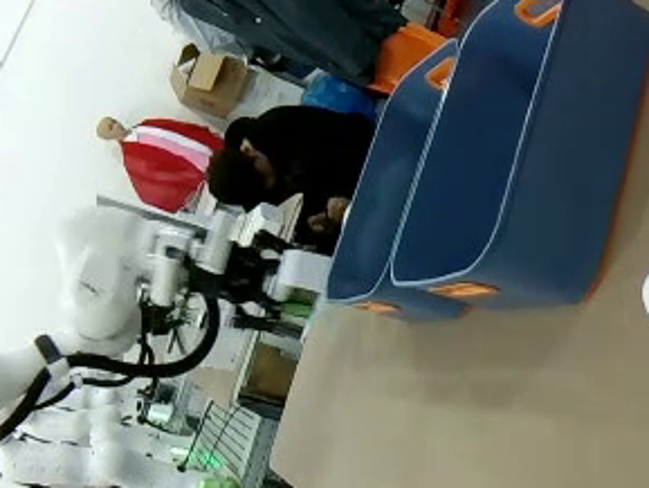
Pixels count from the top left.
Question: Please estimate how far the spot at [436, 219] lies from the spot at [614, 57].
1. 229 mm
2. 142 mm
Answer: 1

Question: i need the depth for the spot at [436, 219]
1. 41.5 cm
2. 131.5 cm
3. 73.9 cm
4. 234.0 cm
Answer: 3

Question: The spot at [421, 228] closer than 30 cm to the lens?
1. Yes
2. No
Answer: 2

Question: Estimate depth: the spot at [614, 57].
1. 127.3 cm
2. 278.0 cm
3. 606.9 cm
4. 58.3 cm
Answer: 4

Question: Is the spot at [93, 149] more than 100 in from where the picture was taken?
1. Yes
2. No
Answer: 1

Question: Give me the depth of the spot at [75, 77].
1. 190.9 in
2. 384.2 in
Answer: 1

